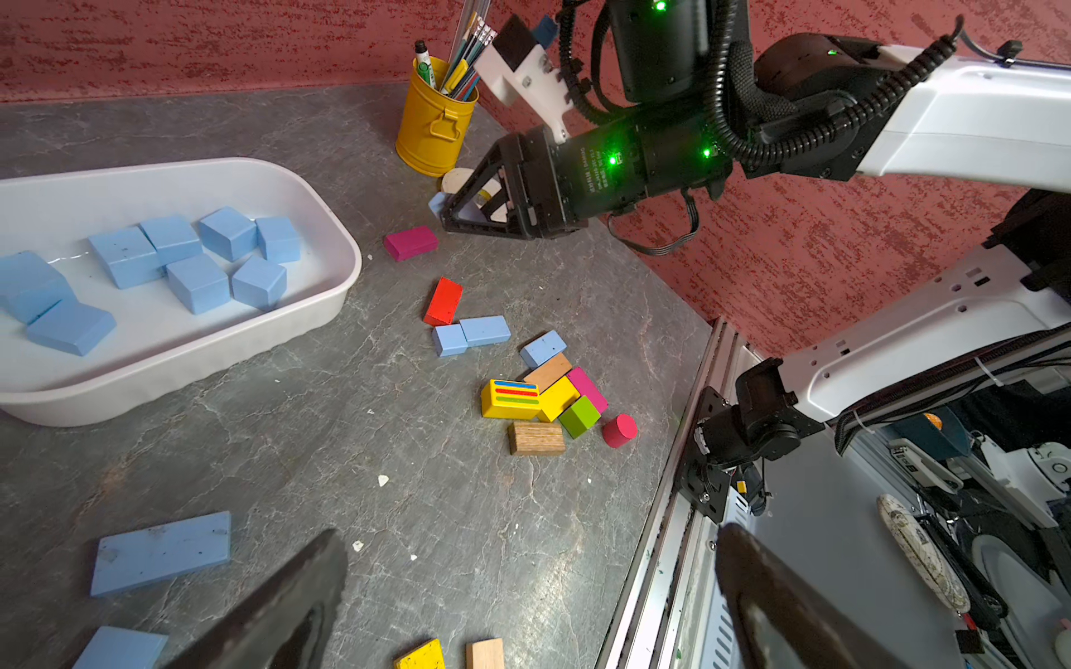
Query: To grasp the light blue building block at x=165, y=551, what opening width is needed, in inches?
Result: 1.2
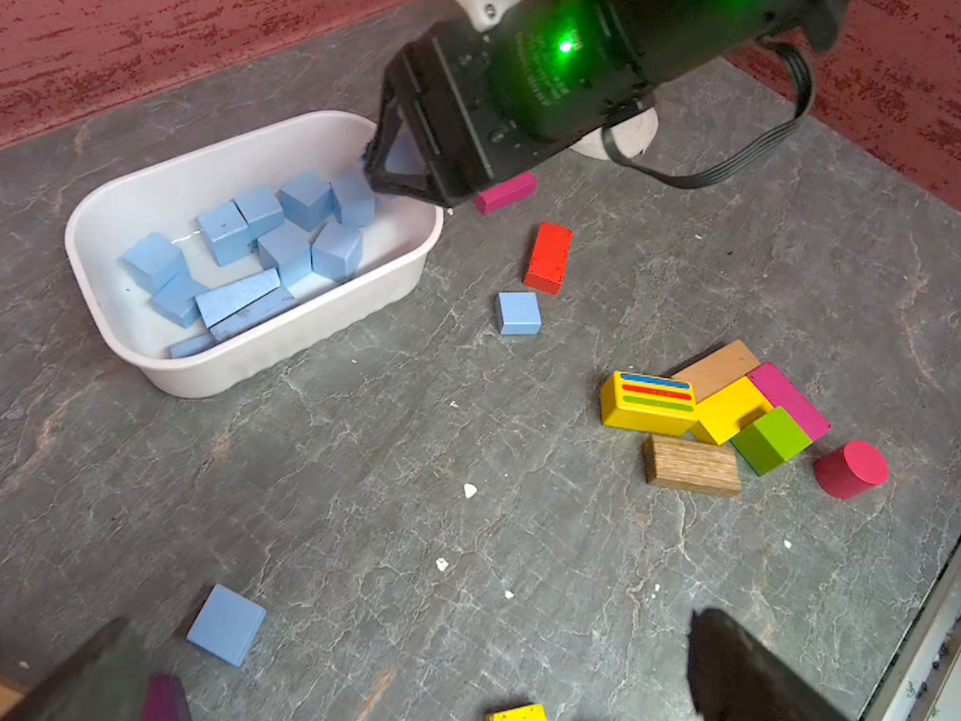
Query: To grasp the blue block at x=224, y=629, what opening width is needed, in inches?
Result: 1.3
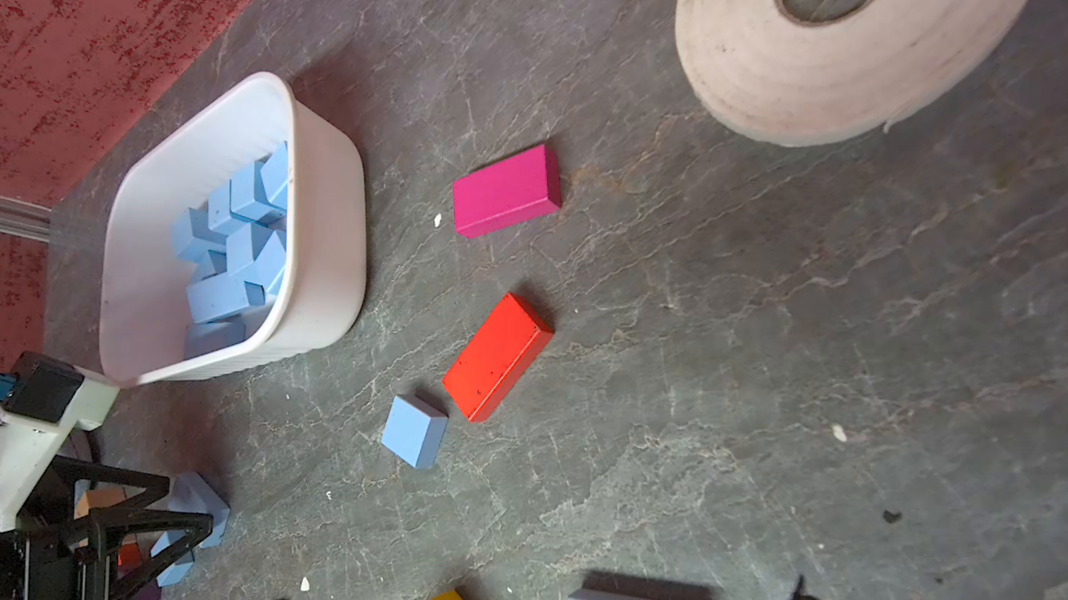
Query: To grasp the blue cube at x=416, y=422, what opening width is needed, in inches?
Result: 1.4
